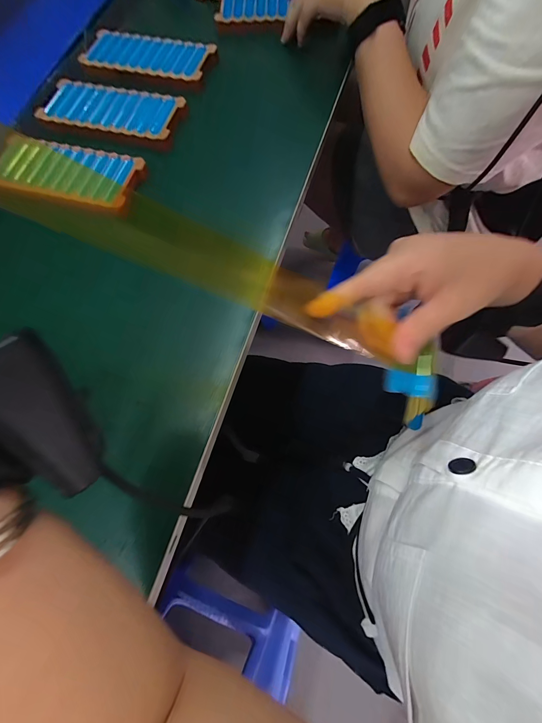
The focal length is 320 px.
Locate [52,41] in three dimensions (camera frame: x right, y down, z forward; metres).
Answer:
(-0.598, -0.873, 0.876)

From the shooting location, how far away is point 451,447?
213mm

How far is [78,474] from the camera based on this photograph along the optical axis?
0.14 metres

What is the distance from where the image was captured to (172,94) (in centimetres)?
39.6

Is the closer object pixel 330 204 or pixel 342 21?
pixel 342 21

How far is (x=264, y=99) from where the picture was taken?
44.6 cm

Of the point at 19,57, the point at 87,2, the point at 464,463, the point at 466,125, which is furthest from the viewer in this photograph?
the point at 19,57

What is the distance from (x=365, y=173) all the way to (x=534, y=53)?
326mm

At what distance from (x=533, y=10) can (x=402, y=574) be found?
0.42 m

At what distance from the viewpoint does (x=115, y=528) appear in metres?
0.31

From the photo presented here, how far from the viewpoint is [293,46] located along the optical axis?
1.396 feet

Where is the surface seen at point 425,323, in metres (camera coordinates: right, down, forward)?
(0.106, -0.026, 0.218)

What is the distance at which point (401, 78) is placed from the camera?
355 millimetres

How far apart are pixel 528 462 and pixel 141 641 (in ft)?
0.70

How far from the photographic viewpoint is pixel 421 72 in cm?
38.0

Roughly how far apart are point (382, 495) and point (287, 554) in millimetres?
147

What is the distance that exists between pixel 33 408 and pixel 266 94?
50.7cm

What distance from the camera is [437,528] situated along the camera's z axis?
18.7 cm

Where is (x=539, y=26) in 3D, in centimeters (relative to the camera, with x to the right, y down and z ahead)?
(21.0, -26.2, 25.1)

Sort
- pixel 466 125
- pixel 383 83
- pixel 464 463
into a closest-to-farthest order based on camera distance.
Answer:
pixel 464 463 → pixel 466 125 → pixel 383 83

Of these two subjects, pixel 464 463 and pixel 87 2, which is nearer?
pixel 464 463

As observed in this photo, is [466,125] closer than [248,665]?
Yes

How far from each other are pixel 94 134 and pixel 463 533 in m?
0.53
